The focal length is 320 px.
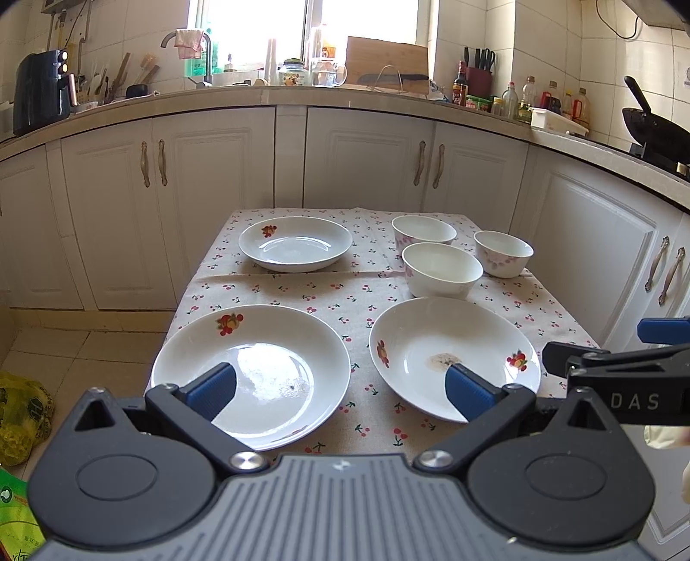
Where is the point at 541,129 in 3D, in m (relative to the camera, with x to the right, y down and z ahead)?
(0.629, -0.507, 0.777)

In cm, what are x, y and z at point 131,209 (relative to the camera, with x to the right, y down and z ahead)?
(-67.1, -25.8, 84.4)

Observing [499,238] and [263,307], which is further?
[499,238]

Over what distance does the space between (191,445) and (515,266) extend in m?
0.512

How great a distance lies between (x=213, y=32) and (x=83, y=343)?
4.672 ft

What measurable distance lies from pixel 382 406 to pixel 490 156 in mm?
953

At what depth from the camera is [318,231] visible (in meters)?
0.562

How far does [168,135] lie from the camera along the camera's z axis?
0.751 m

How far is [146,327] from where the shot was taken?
42.58 inches

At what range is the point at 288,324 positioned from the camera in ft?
1.104

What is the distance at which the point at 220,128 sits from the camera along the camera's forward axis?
0.773 metres

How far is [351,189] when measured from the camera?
93.2 cm

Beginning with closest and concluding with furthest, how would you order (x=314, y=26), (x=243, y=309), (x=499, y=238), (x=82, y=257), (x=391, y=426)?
1. (x=391, y=426)
2. (x=243, y=309)
3. (x=499, y=238)
4. (x=82, y=257)
5. (x=314, y=26)

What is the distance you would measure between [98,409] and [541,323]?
479 millimetres

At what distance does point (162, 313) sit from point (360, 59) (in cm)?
125.2

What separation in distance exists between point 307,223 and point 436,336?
12.80 inches

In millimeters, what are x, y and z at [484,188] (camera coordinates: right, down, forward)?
(485, -344, 975)

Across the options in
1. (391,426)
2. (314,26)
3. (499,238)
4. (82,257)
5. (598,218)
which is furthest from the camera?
(314,26)

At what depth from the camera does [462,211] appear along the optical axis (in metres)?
1.011

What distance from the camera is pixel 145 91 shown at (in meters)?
0.995

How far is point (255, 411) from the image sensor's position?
259 mm

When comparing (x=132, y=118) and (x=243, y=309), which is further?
(x=132, y=118)
